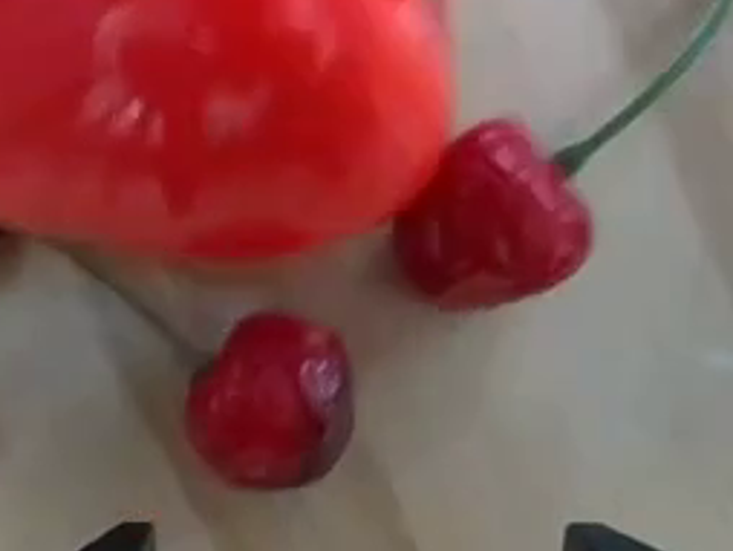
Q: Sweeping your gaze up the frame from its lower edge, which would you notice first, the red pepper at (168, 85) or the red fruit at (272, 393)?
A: the red fruit
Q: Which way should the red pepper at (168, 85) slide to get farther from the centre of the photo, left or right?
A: left
